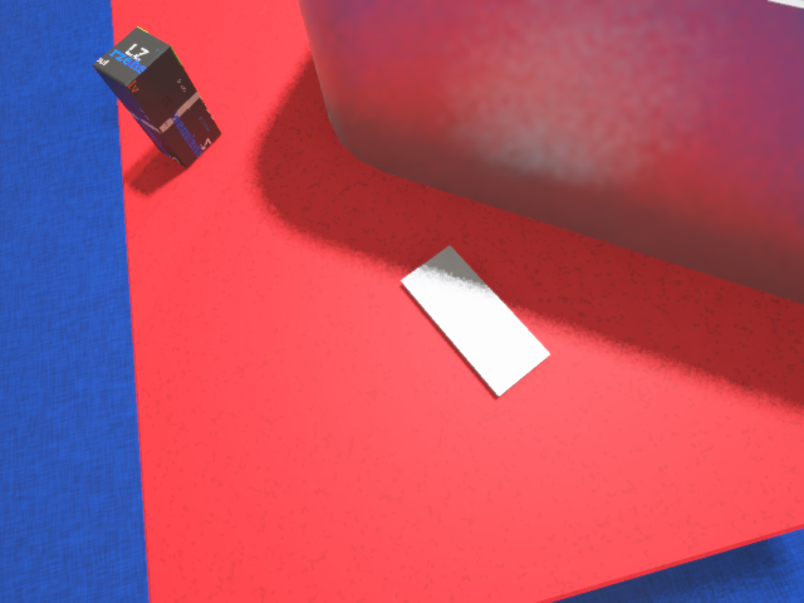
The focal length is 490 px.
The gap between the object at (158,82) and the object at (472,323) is 15 centimetres.
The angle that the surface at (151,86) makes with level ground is 90°.
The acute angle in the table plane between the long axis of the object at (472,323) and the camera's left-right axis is 52°.
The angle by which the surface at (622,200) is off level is 90°.
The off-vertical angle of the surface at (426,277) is 90°.
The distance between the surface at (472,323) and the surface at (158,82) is 20 centimetres.
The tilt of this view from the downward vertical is 21°.
